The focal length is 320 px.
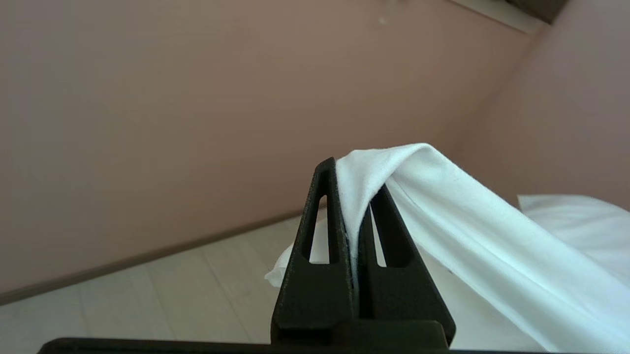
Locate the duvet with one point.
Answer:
[443, 206]

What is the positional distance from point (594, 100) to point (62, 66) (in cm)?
231.9

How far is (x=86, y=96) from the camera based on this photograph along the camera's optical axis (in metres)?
0.686

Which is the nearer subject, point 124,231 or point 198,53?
point 198,53

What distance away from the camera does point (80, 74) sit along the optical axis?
2.153 ft

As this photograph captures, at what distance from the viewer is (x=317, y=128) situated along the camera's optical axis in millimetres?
1199

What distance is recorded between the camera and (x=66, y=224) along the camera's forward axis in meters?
0.842

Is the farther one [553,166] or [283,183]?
[553,166]

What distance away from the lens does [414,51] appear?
4.147ft

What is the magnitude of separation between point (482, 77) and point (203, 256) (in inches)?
66.10

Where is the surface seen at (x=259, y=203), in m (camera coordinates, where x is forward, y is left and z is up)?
(1.272, 0.218, -0.093)

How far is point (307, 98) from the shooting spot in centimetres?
108.0

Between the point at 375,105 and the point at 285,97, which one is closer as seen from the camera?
the point at 285,97

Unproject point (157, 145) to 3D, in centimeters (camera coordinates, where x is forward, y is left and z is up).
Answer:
(85.8, 42.1, 9.3)

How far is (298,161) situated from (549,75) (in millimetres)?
1653

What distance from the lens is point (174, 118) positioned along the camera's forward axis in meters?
0.842

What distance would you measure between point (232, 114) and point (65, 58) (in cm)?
40.4

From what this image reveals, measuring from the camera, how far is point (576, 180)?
6.099 ft
